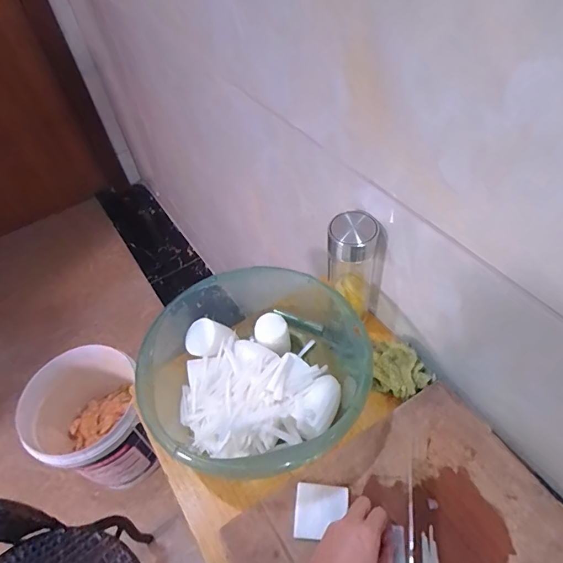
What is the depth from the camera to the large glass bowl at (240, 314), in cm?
60.8
